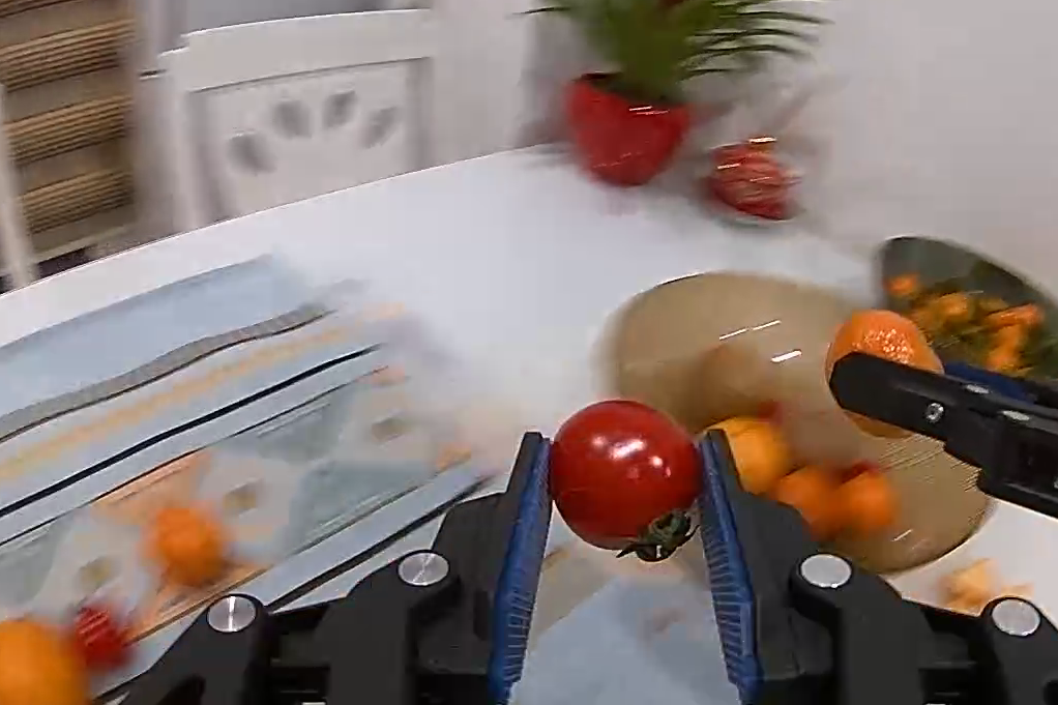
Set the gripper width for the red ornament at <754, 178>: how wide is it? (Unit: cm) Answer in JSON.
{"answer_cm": 10.5}
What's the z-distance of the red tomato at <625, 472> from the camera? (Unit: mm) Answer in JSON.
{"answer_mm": 116}
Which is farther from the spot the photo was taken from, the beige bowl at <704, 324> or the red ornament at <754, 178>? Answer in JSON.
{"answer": "red ornament"}
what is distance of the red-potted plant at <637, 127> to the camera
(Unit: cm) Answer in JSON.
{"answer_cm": 72.5}
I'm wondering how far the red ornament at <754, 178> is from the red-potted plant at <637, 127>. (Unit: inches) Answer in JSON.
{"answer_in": 5.8}
